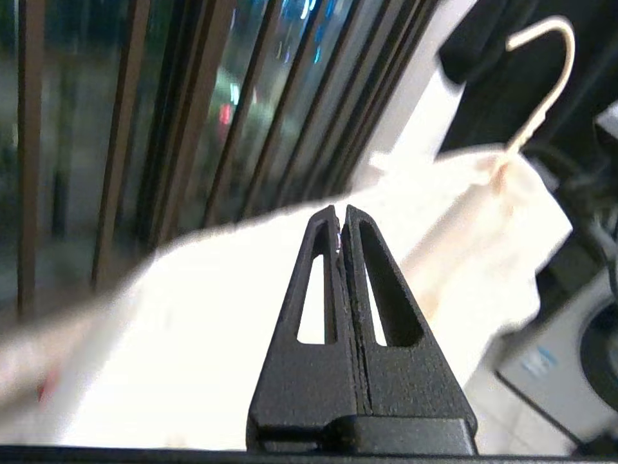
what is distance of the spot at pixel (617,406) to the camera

148 cm

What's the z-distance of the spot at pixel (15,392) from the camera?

69 cm

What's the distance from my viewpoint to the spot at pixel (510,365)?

167 cm

